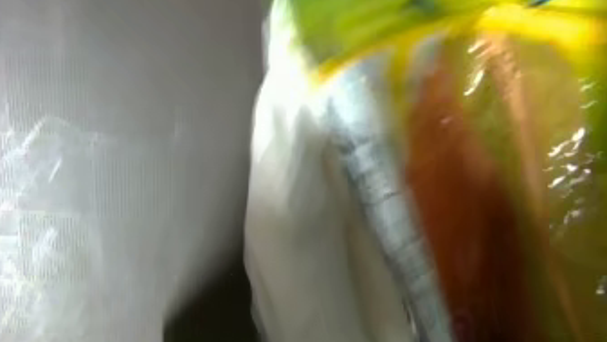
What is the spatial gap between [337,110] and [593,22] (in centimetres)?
3.8

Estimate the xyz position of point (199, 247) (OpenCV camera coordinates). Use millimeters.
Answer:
(-18, 13, 101)

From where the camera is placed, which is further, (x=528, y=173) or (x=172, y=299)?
(x=172, y=299)

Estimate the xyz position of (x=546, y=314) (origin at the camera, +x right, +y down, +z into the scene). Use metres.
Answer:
(0.036, 0.021, 0.085)

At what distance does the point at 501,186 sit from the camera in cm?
8.4

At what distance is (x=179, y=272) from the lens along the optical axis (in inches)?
4.04

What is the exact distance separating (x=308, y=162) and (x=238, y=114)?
1.6 centimetres

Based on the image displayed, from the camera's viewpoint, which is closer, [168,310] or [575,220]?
[575,220]

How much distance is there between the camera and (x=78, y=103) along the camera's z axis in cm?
9.5

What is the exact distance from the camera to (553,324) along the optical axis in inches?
3.34

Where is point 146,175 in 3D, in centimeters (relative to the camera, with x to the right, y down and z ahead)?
(-2.6, 0.1, 9.8)

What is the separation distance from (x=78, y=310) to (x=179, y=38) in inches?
2.05

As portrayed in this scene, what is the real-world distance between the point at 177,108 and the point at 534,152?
55 mm

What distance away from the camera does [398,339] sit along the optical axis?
0.278 ft

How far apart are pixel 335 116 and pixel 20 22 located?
5.2 centimetres

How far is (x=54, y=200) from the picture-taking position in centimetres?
10.0

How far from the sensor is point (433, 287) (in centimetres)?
8.1

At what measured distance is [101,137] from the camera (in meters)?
0.10

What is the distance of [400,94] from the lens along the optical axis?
8.3 centimetres

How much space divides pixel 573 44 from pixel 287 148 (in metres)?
0.04

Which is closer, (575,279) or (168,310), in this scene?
(575,279)
